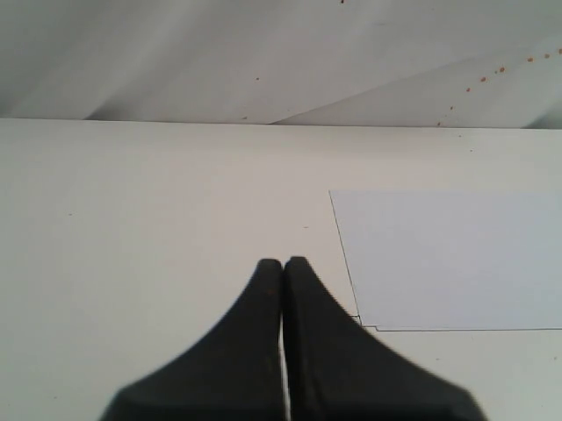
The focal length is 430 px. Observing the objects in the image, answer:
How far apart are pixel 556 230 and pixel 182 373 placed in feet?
1.754

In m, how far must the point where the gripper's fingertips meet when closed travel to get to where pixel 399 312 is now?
0.285

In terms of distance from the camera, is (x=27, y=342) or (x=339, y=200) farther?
(x=339, y=200)

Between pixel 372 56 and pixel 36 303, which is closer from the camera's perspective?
pixel 36 303

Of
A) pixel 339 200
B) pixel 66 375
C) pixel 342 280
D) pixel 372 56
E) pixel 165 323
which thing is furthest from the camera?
pixel 372 56

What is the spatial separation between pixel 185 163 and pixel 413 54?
381 millimetres

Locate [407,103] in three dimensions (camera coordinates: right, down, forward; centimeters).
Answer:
(21.1, -14.4, 71.7)

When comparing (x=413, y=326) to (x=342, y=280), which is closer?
(x=413, y=326)

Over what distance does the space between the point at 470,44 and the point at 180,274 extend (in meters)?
0.546

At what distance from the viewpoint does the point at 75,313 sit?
0.363 m

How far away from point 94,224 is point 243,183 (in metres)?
0.179

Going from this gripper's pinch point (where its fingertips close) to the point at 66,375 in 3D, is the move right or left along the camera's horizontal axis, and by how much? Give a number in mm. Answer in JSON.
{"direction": "left", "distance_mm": 155}

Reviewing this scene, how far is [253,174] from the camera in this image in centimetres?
56.9

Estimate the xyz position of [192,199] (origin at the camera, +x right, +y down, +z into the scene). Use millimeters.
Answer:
(-103, 10, 511)

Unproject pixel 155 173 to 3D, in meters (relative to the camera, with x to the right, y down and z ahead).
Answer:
(-0.160, -0.023, 0.561)

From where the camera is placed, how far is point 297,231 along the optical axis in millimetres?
465

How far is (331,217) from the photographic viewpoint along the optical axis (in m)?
0.490

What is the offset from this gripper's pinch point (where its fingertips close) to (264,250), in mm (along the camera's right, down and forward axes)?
(-16, 28, 317)

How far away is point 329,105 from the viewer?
714 millimetres

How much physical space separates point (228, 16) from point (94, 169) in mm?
284

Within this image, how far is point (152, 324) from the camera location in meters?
0.355

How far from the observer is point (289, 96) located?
2.297 ft

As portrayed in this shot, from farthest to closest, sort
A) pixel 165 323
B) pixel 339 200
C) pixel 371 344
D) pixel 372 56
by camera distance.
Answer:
pixel 372 56, pixel 339 200, pixel 165 323, pixel 371 344

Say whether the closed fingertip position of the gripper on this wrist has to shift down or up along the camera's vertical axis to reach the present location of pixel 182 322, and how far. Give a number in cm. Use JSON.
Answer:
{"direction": "down", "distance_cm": 7.6}

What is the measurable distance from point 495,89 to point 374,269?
45.8 centimetres

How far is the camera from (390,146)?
0.659 metres

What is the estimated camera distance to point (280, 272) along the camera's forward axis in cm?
10.6
